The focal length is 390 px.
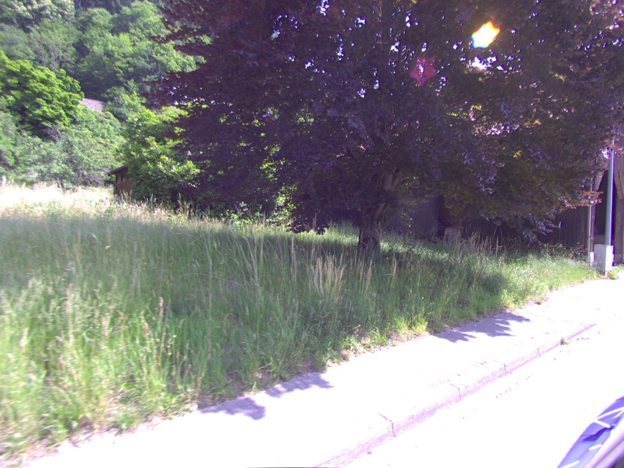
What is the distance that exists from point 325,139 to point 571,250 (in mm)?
12839

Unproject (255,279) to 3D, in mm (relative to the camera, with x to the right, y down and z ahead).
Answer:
(-729, 555, 4943)

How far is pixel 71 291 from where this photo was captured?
368cm

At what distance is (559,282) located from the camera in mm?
9897

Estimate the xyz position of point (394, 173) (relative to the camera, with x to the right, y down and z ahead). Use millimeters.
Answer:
(1706, -1205, 8101)

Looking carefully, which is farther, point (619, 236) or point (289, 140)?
point (619, 236)

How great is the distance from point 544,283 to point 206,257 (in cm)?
761

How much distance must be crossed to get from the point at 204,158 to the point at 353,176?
3.18 m

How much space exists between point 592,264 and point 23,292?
14.6 m

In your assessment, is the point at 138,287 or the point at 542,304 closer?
the point at 138,287

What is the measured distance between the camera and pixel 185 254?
5.93m

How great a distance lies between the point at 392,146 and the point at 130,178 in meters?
13.3

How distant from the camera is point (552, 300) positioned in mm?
8183

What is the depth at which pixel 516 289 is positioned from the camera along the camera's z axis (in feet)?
25.5

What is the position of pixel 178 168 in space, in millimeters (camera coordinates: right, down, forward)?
(-4928, -2332, 14043)

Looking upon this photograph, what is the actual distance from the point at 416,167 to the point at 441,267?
1981 mm

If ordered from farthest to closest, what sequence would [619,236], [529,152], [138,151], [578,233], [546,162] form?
1. [619,236]
2. [138,151]
3. [578,233]
4. [529,152]
5. [546,162]

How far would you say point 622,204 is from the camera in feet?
54.1

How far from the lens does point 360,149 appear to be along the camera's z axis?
8.83m

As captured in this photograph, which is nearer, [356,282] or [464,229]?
[356,282]

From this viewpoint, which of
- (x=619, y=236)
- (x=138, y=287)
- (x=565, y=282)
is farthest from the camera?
(x=619, y=236)

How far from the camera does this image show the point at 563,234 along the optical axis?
47.5 feet

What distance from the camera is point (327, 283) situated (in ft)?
18.8
